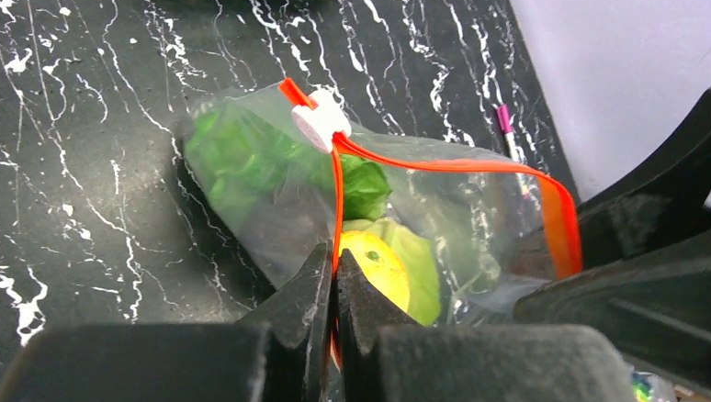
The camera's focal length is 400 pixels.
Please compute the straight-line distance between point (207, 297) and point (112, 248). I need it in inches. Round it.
3 inches
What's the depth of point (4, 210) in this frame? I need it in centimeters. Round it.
26 centimeters
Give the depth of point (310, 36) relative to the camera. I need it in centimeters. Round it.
42 centimeters
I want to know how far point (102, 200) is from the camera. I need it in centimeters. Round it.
30 centimeters
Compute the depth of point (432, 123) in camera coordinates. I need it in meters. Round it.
0.51 meters
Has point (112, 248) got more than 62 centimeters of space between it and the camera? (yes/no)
no
